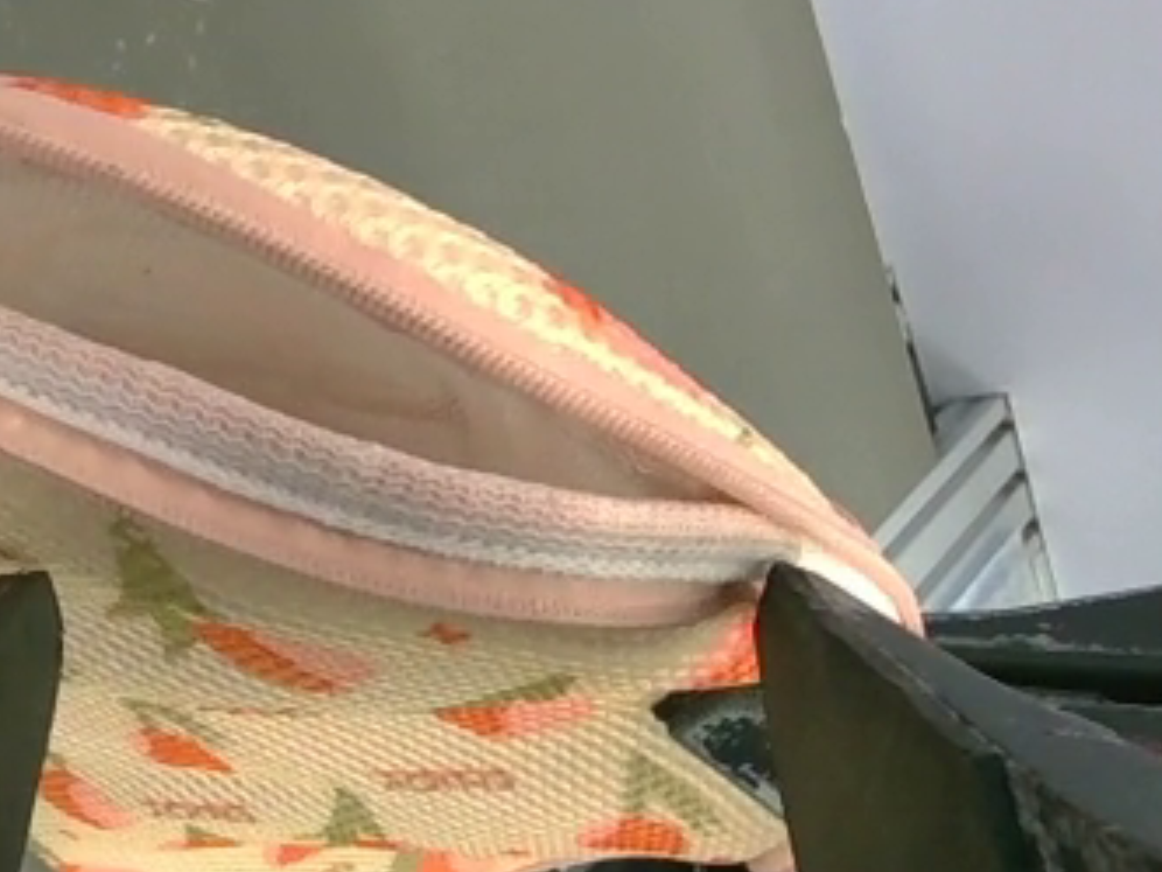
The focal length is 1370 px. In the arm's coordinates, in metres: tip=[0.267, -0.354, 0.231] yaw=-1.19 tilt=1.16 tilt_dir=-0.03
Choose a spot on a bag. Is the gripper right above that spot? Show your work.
Bag: at (386, 530)
Spot straight below the gripper: (401, 605)
Error right in the picture: about -0.012 m
Error up in the picture: about 0.007 m
Picture right, in the arm's axes = (cos(yaw), sin(yaw)) = (cos(-1.19), sin(-1.19)) = (0.372, -0.928)
Picture up, in the arm's axes = (-sin(yaw), cos(yaw)) = (0.928, 0.372)
Move = error right * picture right + error up * picture up = -0.012 * (0.372, -0.928) + 0.007 * (0.928, 0.372) = (0.002, 0.014) m
Goal = tip + move = (0.267, -0.354) + (0.002, 0.014) = (0.269, -0.340) m
Length of the move = sqrt(0.002^2 + 0.014^2) = 0.014 m
Lined up (within 0.02 m)? 0.014 < 0.02, so yes
